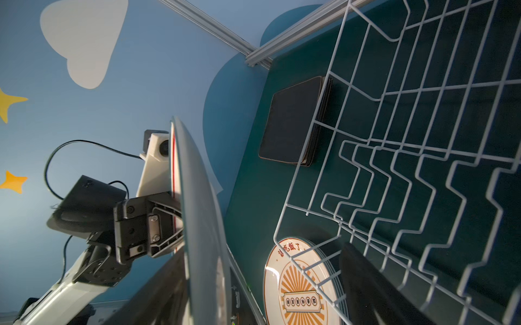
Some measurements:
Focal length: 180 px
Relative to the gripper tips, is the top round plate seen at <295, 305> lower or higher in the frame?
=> Lower
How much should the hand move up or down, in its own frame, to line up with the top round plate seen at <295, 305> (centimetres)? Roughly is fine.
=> 33 centimetres down
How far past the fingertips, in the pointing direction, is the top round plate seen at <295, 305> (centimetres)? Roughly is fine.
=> 13 centimetres
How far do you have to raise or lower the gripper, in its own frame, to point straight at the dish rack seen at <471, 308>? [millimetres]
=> 139 millimetres down
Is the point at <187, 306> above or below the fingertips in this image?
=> Below
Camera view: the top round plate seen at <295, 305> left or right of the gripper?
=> Right
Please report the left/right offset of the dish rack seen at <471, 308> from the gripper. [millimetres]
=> 220 millimetres to the right
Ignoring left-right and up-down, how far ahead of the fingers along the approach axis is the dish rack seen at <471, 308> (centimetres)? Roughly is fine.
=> 4 centimetres
